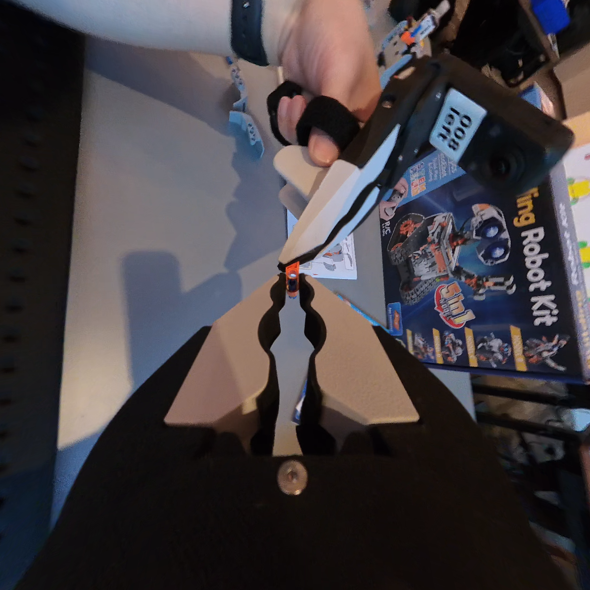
Could you estimate how far the spot at pixel (516,481) is from the camera? Round it.
The camera is 156 centimetres from the spot at pixel (516,481).
How far does the spot at pixel (160,204) lie from the point of view of this shot? Round it.
The spot at pixel (160,204) sits about 27 centimetres away.
In this picture, how far from the camera is the spot at pixel (132,98)? Round it.
Somewhere near 27 centimetres.
Where along the depth axis is the spot at pixel (536,364), counting from the camera? Round it.
Looks like 27 centimetres.
How far away from the viewer does the spot at pixel (570,561) sit? Round it.
Depth: 175 centimetres.
Report the point-to-point distance between the spot at pixel (570,561) and the spot at pixel (377,229). Round it.
About 295 centimetres.
Which is farther from the spot the photo was taken from, the spot at pixel (221,244) or the spot at pixel (377,229)?
The farther one is the spot at pixel (377,229).
